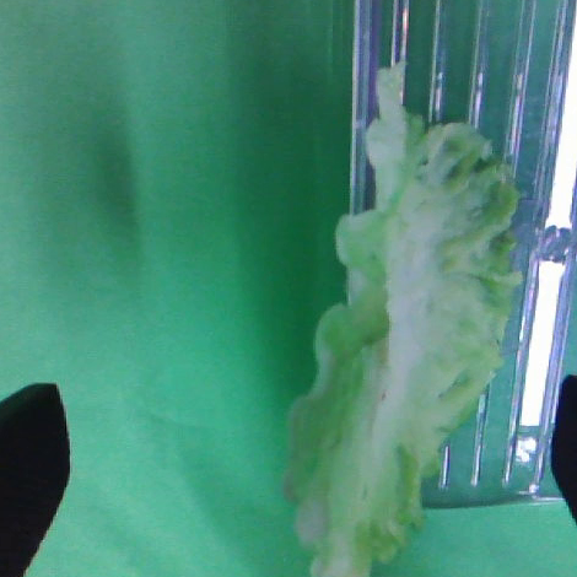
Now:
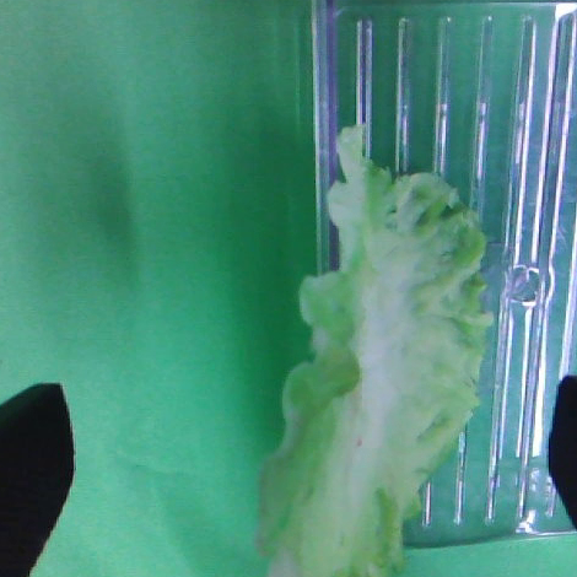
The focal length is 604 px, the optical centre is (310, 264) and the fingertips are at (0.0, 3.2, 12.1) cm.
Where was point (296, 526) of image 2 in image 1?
[324, 473]
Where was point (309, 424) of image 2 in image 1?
[340, 369]
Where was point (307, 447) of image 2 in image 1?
[337, 393]
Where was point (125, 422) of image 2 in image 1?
[145, 374]
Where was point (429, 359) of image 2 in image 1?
[454, 317]
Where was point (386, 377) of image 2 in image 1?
[411, 332]
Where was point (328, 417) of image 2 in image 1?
[357, 366]
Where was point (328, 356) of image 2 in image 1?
[361, 301]
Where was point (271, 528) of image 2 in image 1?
[301, 474]
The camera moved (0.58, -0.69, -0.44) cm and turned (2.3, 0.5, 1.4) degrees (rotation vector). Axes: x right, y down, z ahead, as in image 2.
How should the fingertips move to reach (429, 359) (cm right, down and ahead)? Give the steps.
Match in image 1: (454, 317)
Lens distortion: small
With the camera's turn undone = (454, 317) rotated by (-2.3, -0.5, -1.4) degrees = (451, 338)
Shift in x = 451 - 429 = 22 px
Pixels from centre = 451 - 310 = 141 px
Depth = (focal length × move right - pixels from centre × move ahead) / shift = (604 × 0.58 - 141 × (-0.44)) / 22 = (350.32 - (-62.04)) / 22 = 412.36 / 22 = 18.7 cm
Right of the camera = (x - centre x) × depth / focal length = (429 - 310) × 18.7 / 604 = 3.7 cm
Down from the camera = (y - centre y) × depth / focal length = (359 - 264) × 18.7 / 604 = 2.9 cm
Offset = (right, down, depth) - fingertips = (3.7, 2.9, 18.7) - (0.0, 3.2, 12.1) = (3.7, -0.3, 6.6) cm
Would the fingertips close on that exact spot? no
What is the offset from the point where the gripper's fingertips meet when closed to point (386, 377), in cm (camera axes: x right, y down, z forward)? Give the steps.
Match in image 1: (411, 332)
Lens distortion: small
With the camera's turn undone = (411, 332) rotated by (-2.3, -0.5, -1.4) degrees = (408, 354)
Shift in y = 354 - 377 = -23 px
Pixels from centre = 354 - 264 = 90 px
Depth = (focal length × move down - pixels from centre × move ahead) / shift = (604 × (-0.69) - 90 × (-0.44)) / (-23) = (-416.76 - (-39.6)) / (-23) = -377.16 / (-23) = 16.4 cm
Right of the camera = (x - centre x) × depth / focal length = (386 - 310) × 16.4 / 604 = 2.1 cm
Down from the camera = (y - centre y) × depth / focal length = (377 - 264) × 16.4 / 604 = 3.1 cm
Offset = (right, down, depth) - fingertips = (2.1, 3.1, 16.4) - (0.0, 3.2, 12.1) = (2.1, -0.1, 4.3) cm
Would the fingertips close on that exact spot? no
